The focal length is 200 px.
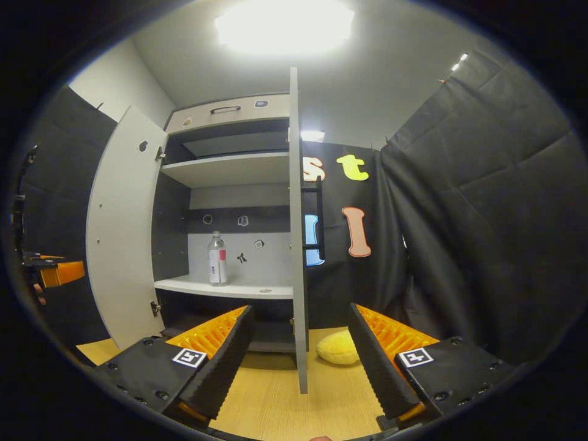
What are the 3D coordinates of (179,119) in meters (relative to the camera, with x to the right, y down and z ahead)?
(-0.491, -0.490, 0.618)

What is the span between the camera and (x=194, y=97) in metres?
2.02

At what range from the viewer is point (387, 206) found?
1170 mm

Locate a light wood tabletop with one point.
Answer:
(271, 407)

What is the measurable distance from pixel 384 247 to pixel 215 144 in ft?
3.60

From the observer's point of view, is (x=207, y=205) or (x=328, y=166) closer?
(x=207, y=205)

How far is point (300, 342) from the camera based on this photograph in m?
0.25

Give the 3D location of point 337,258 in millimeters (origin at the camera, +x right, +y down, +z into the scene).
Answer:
(223, 222, 959)

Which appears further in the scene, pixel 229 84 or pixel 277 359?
pixel 229 84

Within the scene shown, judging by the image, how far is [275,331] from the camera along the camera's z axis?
0.58m

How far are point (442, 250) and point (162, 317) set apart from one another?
4.068ft

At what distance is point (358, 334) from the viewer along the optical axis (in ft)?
0.36

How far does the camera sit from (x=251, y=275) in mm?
828

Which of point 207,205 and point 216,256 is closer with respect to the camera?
point 216,256

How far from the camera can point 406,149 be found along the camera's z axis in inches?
40.49

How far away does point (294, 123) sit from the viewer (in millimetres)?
308

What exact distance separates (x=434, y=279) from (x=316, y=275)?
1.997ft

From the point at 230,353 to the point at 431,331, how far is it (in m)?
1.05
